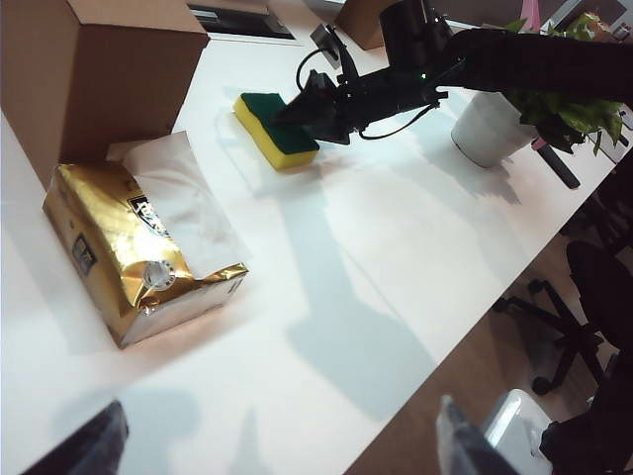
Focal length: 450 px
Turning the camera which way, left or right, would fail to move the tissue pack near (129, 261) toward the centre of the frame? right
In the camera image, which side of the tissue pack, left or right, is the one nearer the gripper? right
